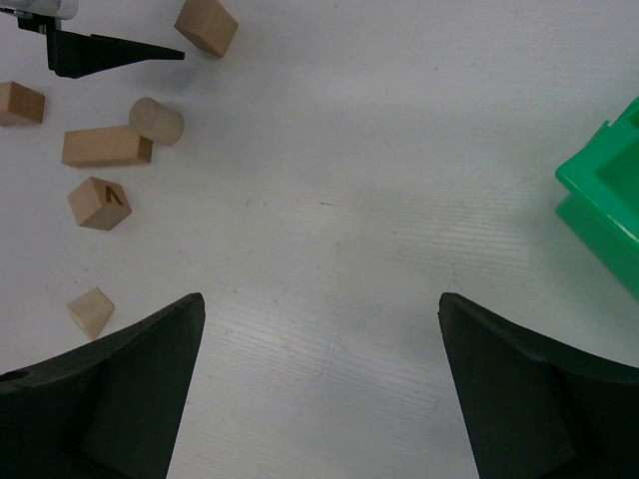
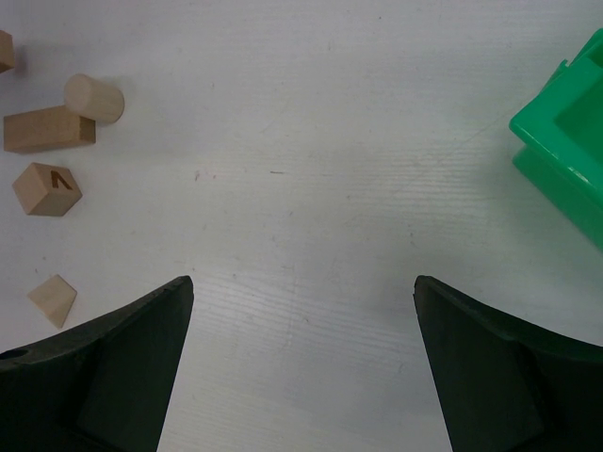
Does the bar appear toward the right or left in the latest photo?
Left.
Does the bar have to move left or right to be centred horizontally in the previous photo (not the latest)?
Right.
